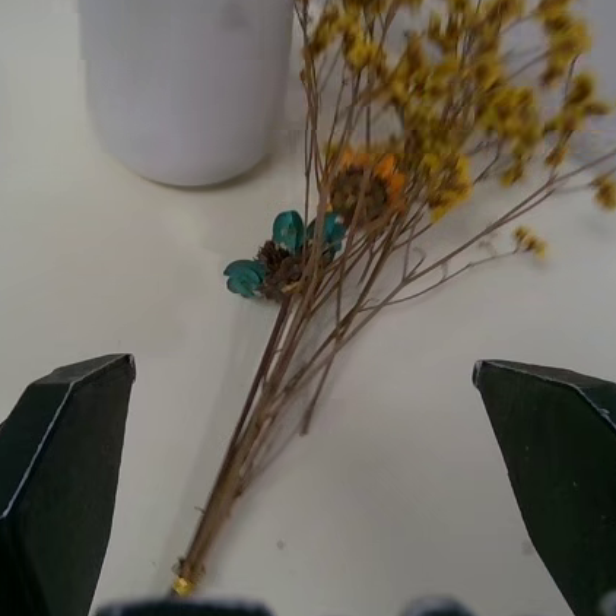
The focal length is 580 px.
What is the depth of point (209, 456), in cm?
21.0
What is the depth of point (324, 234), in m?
0.225
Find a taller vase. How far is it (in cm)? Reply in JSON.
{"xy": [184, 43], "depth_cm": 18.6}
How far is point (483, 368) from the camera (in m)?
0.102
